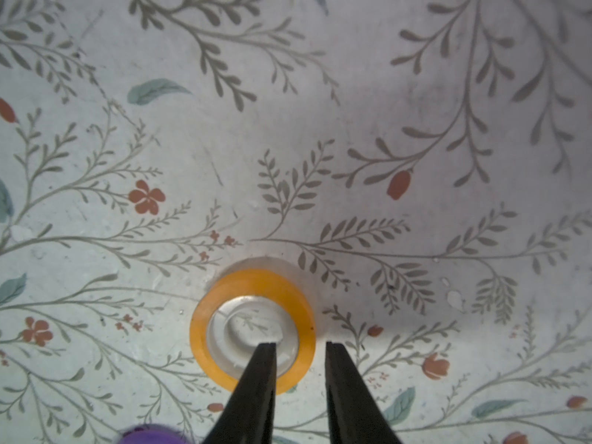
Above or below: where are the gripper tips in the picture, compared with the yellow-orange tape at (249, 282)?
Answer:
Below.
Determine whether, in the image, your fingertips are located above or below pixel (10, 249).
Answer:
Below.
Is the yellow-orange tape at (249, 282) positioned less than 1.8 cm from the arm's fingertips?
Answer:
Nope.
